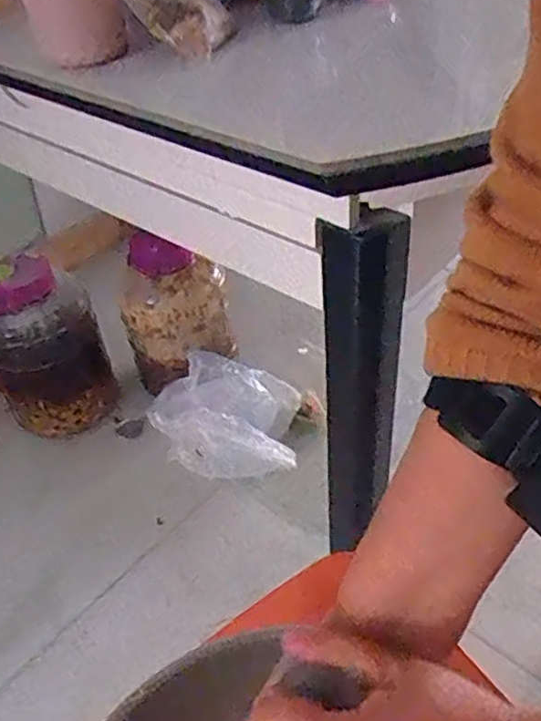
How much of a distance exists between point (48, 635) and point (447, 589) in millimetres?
867

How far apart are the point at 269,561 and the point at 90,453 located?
0.44m

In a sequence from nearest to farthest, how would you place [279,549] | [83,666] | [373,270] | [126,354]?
[373,270] < [83,666] < [279,549] < [126,354]

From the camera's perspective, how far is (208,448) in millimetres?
1056

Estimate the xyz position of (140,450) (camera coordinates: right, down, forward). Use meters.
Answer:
(-0.251, 0.174, 1.277)

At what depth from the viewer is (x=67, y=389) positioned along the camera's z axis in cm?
125.4

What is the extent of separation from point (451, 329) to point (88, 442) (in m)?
1.09

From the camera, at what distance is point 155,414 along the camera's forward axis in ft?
3.60

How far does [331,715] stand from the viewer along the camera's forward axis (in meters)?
0.29

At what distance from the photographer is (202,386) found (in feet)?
3.61

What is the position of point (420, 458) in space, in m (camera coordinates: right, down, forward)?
(0.077, 0.050, 0.340)

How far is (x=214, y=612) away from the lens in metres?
1.03

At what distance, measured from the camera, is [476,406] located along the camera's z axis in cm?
31.8

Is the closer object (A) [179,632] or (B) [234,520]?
(A) [179,632]

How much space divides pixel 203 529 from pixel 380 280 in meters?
0.65

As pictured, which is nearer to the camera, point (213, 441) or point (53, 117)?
point (53, 117)

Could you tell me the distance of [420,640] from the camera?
0.33 m

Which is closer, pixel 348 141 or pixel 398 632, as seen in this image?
pixel 398 632

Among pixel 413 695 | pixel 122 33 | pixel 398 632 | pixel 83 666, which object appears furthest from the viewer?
pixel 83 666

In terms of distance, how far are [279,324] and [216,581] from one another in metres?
0.52

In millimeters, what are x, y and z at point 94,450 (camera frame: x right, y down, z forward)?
(-342, 176, 1293)

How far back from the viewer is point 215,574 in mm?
1051

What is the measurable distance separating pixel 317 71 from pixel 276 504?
678 mm
